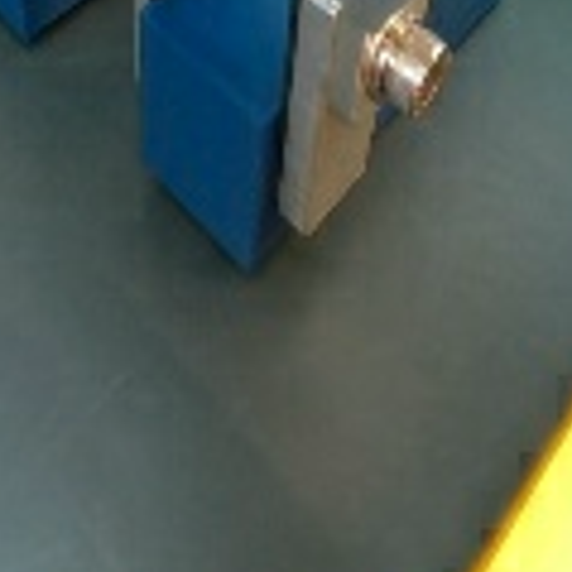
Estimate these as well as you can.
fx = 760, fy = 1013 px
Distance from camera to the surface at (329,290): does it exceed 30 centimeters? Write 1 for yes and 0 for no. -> 0
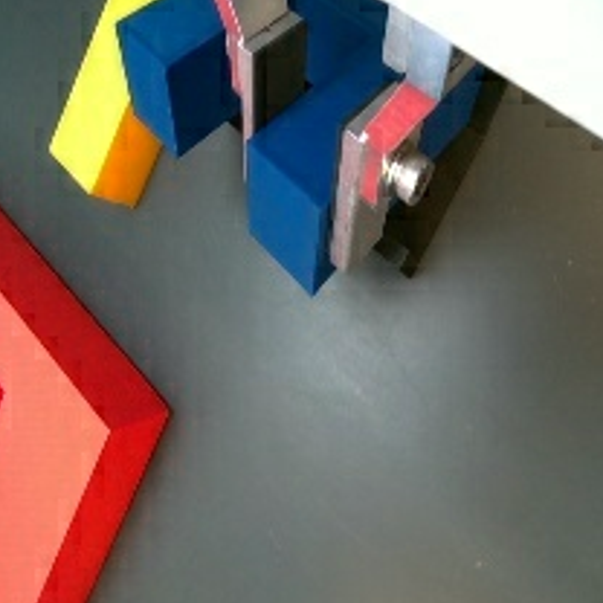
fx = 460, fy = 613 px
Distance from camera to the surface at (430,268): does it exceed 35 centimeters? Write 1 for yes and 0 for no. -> 0
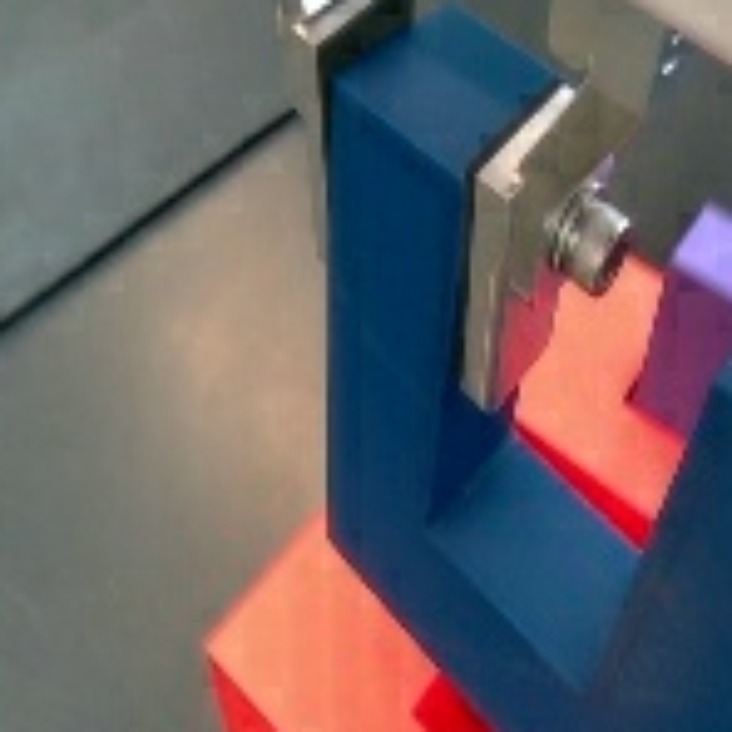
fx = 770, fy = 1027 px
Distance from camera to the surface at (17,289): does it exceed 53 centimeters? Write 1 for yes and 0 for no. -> 0
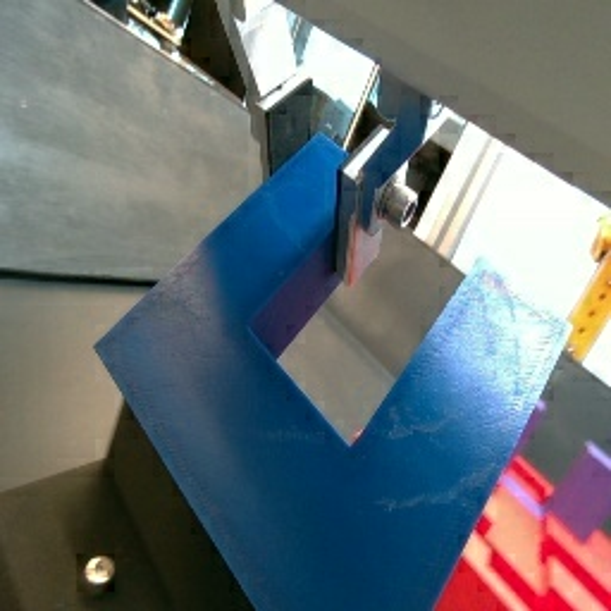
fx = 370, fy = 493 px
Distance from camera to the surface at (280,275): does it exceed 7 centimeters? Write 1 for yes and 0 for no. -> 1
